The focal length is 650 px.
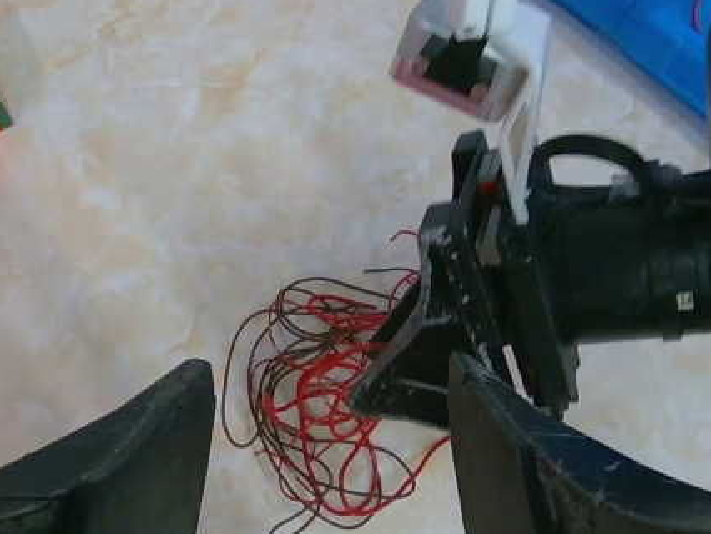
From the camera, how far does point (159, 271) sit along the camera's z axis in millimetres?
393

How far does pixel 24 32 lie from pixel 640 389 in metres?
0.47

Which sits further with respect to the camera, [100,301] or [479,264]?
[100,301]

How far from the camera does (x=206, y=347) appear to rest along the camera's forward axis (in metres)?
0.38

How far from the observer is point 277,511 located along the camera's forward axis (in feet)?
1.17

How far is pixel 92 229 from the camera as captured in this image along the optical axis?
396 millimetres

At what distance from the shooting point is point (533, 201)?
0.23 meters

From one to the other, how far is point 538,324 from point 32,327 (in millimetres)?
291

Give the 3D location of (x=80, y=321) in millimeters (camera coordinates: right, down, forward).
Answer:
(-162, 32, 376)

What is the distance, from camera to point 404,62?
8.12 inches

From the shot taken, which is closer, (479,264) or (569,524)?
(569,524)

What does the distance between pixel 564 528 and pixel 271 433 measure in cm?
31.0

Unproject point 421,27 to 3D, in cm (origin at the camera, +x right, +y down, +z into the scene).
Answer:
(2.0, -7.2, 19.9)

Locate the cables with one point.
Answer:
(316,406)

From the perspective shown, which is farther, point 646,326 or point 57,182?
point 57,182

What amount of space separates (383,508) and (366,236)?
166 millimetres

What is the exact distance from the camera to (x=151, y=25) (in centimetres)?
45.1

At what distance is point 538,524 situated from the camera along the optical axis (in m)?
0.08
